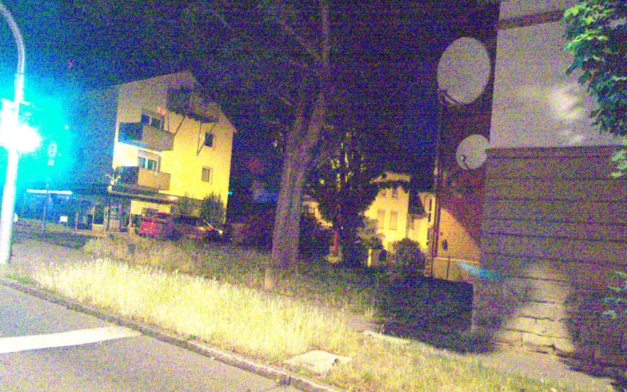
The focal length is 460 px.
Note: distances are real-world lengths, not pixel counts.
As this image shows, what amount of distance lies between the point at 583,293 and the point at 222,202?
94.1 feet

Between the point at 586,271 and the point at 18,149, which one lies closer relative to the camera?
the point at 586,271

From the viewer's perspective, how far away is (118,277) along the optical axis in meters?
7.22

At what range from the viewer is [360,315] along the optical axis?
8115 millimetres

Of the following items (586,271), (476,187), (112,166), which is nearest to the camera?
(586,271)

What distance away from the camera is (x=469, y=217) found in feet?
66.9

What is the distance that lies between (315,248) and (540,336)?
50.8 feet

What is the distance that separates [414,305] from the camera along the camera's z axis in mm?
9516

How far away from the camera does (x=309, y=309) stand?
8.17 metres

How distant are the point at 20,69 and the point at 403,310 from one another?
8965mm

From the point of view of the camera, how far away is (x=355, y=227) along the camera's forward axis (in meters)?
22.2

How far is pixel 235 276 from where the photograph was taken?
416 inches

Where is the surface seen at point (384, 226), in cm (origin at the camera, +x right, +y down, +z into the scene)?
(648, 268, 4165)

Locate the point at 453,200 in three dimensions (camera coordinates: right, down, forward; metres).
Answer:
(6.55, 0.22, 21.51)

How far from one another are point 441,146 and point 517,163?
52.8 ft

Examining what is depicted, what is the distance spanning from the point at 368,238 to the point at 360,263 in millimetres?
19721

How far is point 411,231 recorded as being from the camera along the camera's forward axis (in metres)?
43.5

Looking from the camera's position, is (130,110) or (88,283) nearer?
(88,283)

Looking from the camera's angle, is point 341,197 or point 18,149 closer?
point 18,149

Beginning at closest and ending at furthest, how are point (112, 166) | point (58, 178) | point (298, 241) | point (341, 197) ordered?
point (298, 241) < point (341, 197) < point (112, 166) < point (58, 178)

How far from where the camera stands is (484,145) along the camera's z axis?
320 inches

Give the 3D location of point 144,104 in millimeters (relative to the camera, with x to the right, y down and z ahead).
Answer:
(-11355, -5817, 31529)

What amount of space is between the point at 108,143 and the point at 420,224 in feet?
91.4
